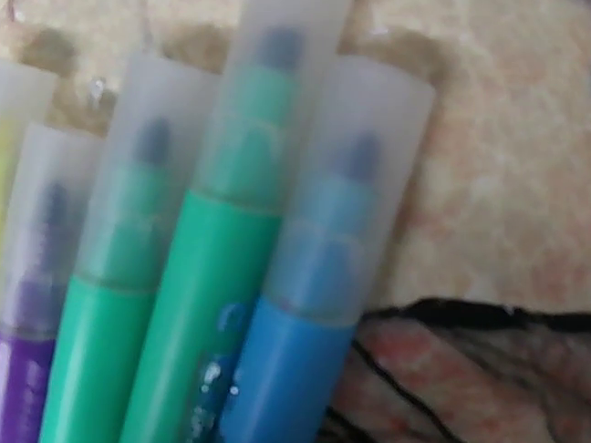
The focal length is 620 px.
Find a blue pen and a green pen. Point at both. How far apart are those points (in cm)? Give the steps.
Blue pen: pixel (371, 114), depth ≈ 8.4 cm
Green pen: pixel (298, 4), depth ≈ 8.4 cm
Difference in the image plane ≈ 1.9 cm
Depth difference = 8.4 - 8.4 = 0.0 cm
Total distance = √(difference in the image plane² + depth difference²) = √(1.9² + 0.0²) = 1.9 cm
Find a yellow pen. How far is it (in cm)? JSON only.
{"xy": [11, 95], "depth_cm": 10.1}
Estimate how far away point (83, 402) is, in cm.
9.3
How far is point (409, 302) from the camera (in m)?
0.091
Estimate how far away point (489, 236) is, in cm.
8.7
